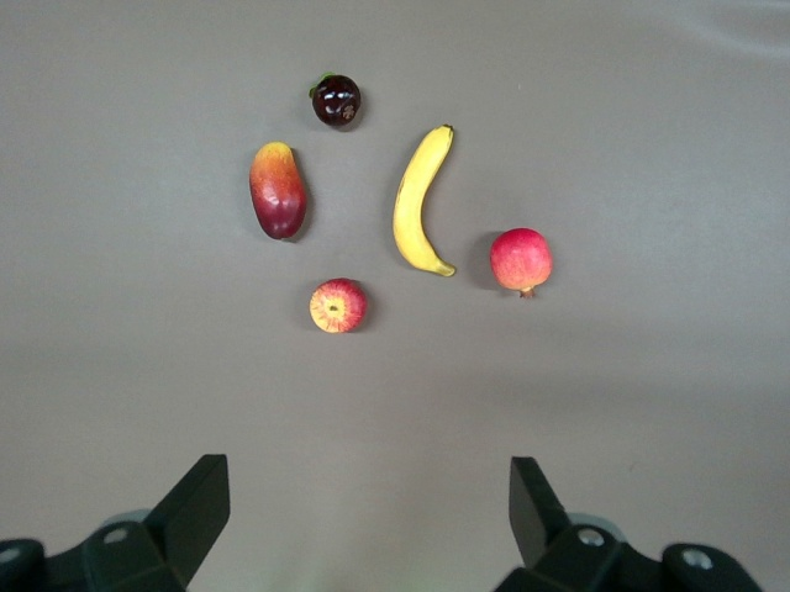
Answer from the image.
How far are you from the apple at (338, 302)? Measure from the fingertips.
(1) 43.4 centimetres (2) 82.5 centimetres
(1) 43.4 centimetres
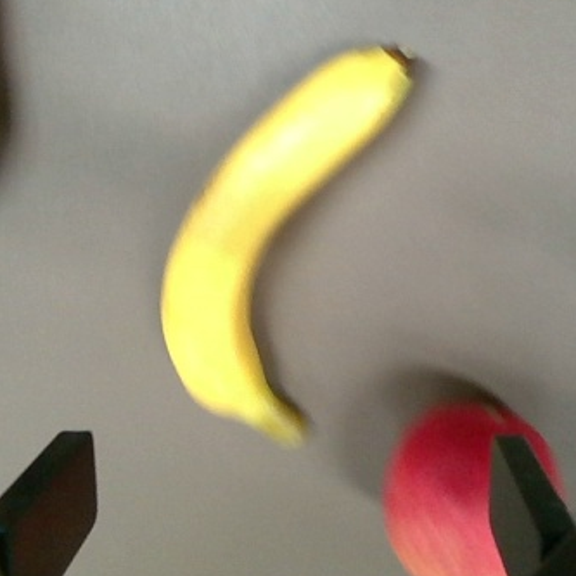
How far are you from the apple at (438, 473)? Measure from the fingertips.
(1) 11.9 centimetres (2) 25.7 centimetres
(1) 11.9 centimetres
